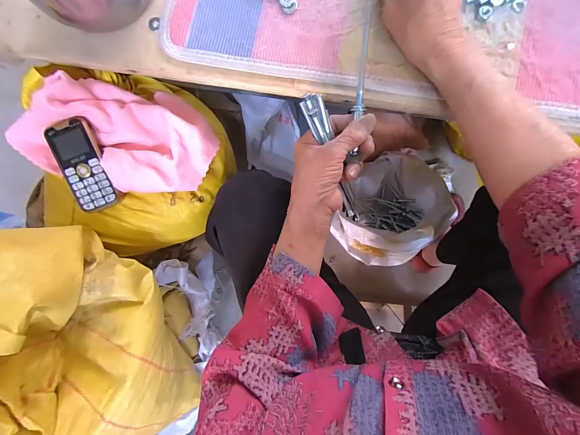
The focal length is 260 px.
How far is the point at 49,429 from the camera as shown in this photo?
0.991 ft

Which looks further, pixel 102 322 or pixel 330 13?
pixel 102 322

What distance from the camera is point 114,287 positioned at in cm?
34.9

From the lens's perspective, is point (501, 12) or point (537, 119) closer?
point (537, 119)

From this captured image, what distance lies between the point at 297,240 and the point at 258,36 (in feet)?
0.824

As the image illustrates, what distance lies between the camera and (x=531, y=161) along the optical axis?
0.739ft

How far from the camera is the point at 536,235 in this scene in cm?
22.2

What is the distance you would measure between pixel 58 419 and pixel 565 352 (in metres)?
0.513

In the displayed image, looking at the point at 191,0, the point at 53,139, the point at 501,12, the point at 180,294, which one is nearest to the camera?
the point at 501,12

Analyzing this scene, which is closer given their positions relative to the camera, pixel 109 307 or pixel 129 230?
pixel 109 307

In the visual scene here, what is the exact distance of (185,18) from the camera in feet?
1.068

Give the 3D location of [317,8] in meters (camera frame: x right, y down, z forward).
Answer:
(0.033, -0.252, 0.314)

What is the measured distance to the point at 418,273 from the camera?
734 millimetres

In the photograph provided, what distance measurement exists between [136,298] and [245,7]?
410 mm

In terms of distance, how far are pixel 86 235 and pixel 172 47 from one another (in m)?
0.295

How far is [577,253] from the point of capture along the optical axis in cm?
19.2

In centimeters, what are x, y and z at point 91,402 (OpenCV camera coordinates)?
(-25.6, 23.9, 33.4)

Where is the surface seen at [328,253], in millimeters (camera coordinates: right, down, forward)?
(117, 109, 788)

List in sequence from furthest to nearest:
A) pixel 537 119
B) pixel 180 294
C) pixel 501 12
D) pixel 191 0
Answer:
1. pixel 180 294
2. pixel 191 0
3. pixel 501 12
4. pixel 537 119

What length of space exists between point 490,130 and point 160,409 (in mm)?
549

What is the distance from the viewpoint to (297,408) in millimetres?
261

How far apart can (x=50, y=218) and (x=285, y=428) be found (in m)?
0.449

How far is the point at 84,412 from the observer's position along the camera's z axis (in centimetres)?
32.7
